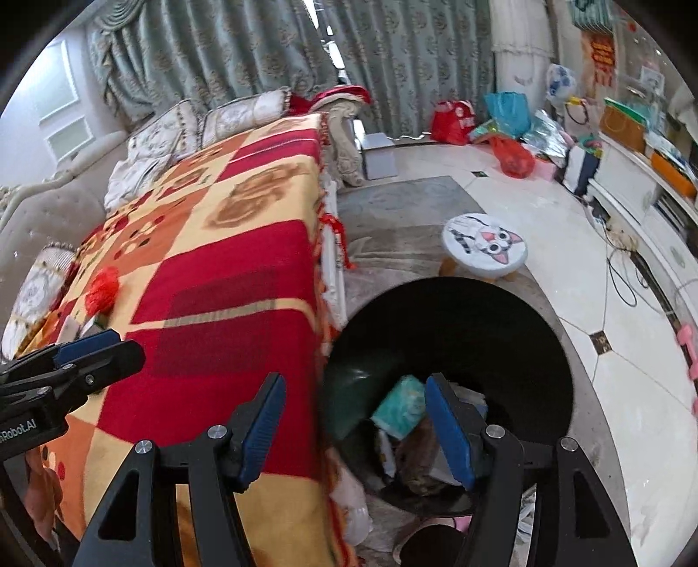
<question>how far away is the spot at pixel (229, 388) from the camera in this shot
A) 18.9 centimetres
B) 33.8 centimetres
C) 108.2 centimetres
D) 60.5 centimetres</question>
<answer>A</answer>
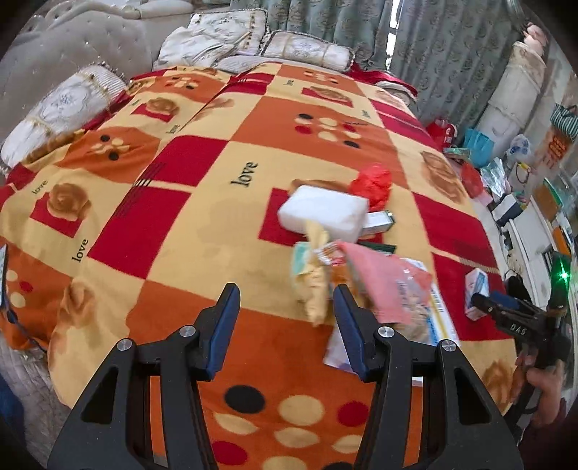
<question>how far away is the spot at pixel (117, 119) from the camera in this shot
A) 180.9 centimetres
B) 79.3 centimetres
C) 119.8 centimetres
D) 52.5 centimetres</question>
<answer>D</answer>
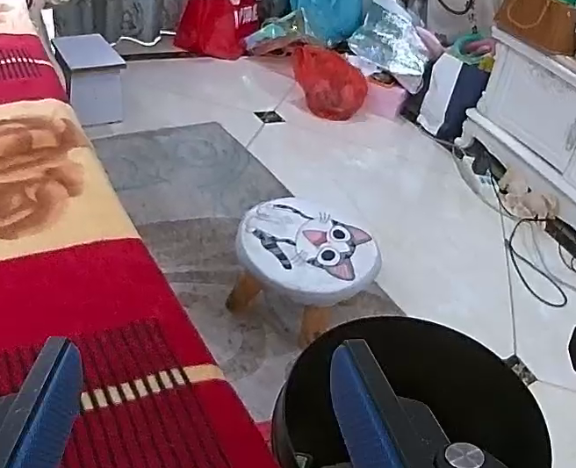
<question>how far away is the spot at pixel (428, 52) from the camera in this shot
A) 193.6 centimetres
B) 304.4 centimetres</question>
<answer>A</answer>
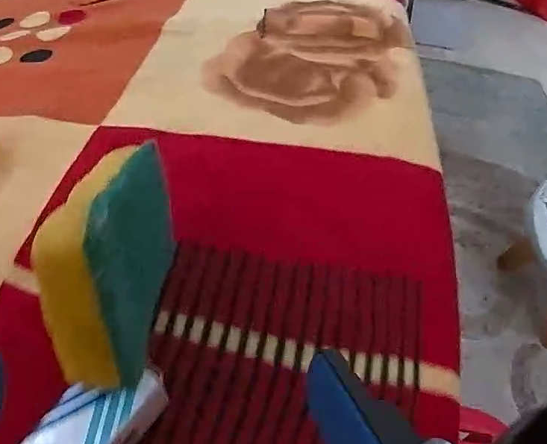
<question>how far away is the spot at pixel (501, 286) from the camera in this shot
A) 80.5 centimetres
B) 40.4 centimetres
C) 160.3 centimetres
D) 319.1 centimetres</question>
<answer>A</answer>
